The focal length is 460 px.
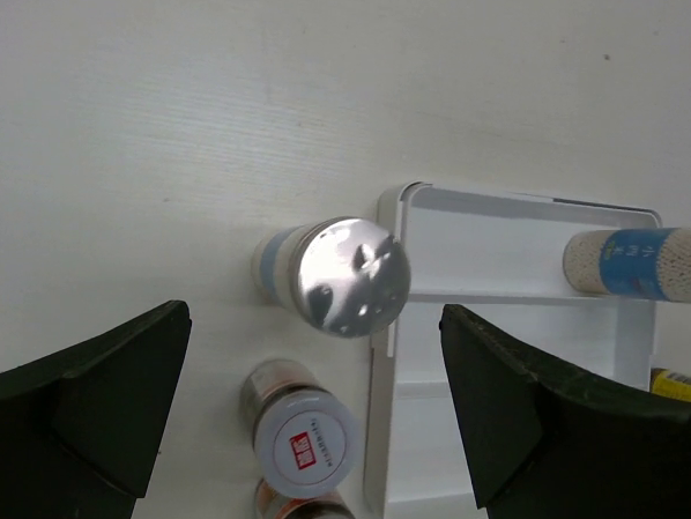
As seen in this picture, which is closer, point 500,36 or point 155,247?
point 155,247

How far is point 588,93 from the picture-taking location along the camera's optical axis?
449mm

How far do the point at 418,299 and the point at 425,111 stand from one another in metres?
0.160

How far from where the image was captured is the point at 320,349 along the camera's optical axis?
14.20 inches

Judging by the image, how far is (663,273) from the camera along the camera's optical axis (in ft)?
1.129

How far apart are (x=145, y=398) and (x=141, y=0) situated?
31.1 cm

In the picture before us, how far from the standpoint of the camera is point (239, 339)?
0.339 m

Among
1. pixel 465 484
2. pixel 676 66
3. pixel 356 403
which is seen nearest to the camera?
pixel 356 403

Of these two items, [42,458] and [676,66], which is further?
[676,66]

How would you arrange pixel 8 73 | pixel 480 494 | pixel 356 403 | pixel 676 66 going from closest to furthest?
pixel 480 494
pixel 8 73
pixel 356 403
pixel 676 66

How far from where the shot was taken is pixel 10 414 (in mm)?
67

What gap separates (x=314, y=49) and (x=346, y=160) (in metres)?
0.090

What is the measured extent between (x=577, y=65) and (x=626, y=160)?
4.26 inches

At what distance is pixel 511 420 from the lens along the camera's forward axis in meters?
0.092

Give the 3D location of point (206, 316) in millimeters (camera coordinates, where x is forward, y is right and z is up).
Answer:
(331, -103, -42)

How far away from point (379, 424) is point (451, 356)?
233 millimetres

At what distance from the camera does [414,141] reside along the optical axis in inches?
15.21

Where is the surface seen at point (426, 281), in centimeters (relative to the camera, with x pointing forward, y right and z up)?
(38.3, 6.8, -1.8)

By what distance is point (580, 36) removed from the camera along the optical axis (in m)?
0.445

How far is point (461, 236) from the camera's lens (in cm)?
39.4

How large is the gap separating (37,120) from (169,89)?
0.089 metres

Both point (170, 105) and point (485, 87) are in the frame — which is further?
point (485, 87)

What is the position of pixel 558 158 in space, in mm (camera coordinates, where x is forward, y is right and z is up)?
(437, 202, 95)
